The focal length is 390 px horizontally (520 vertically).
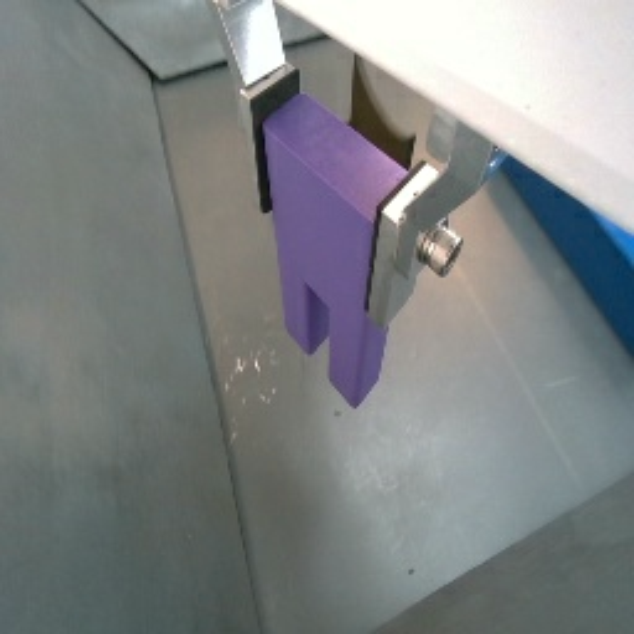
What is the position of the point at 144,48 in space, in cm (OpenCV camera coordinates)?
(-21.7, -26.6, 50.4)

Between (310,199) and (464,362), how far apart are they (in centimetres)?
25.4

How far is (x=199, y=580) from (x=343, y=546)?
10.2 cm

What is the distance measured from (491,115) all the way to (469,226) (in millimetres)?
363

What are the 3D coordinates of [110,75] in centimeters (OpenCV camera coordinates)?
(-23.3, -21.2, 44.7)

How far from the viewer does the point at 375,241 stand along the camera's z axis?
0.389 ft

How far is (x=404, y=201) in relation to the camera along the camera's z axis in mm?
108

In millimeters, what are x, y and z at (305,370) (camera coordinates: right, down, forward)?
(-4, 35, 339)

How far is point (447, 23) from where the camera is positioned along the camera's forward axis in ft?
0.232

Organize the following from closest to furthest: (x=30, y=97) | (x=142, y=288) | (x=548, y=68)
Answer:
(x=548, y=68) → (x=142, y=288) → (x=30, y=97)

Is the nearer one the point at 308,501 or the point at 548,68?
the point at 548,68

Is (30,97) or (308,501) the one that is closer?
(308,501)

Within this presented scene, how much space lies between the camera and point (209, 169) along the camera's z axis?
447 millimetres

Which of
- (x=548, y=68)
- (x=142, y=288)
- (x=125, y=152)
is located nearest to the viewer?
(x=548, y=68)

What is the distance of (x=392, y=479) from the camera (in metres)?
0.299

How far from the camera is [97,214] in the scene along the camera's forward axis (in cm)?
32.7

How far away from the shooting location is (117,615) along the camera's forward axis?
7.93 inches

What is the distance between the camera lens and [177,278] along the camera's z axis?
0.354 meters

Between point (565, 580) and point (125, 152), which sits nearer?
point (565, 580)

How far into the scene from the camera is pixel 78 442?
22.9cm

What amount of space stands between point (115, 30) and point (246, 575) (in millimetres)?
514

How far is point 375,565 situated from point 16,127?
1.254 ft

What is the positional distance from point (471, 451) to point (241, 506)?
184 millimetres
